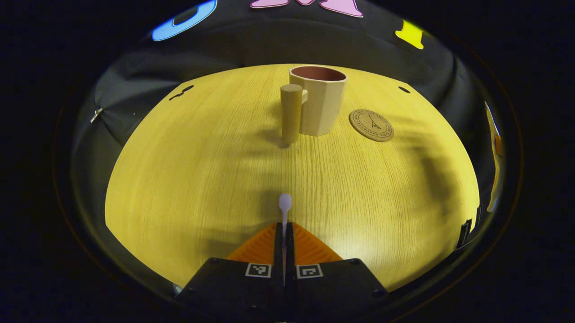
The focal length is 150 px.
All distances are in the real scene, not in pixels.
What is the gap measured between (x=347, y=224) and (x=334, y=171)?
0.08 meters

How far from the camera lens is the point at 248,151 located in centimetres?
19.8

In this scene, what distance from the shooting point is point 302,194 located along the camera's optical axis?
16.3 cm

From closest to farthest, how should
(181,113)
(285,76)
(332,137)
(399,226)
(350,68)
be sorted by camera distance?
(399,226) < (332,137) < (181,113) < (285,76) < (350,68)

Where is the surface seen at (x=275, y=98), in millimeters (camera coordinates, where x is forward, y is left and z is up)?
(273, 24, 159)

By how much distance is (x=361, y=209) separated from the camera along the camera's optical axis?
0.484 ft

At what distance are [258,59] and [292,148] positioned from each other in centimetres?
48.1

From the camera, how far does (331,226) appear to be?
0.459 feet

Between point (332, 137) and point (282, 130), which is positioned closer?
point (282, 130)

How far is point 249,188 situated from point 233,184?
23 mm

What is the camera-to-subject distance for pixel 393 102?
280 millimetres

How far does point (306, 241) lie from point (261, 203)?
0.247 feet

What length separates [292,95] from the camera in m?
0.12

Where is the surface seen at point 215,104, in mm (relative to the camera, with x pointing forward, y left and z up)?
(274, 164, 156)

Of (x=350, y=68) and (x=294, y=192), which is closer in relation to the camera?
(x=294, y=192)

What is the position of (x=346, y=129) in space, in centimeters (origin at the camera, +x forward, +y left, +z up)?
(21.6, -9.6, 6.5)

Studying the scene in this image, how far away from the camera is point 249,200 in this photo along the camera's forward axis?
16.0cm

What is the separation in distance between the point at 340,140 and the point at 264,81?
285 millimetres

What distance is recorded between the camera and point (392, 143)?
199mm

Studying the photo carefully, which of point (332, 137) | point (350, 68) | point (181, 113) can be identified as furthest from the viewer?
point (350, 68)

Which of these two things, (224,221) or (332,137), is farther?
(332,137)

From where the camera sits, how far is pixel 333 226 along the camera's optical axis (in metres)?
0.14

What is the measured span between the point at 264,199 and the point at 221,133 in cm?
14.9
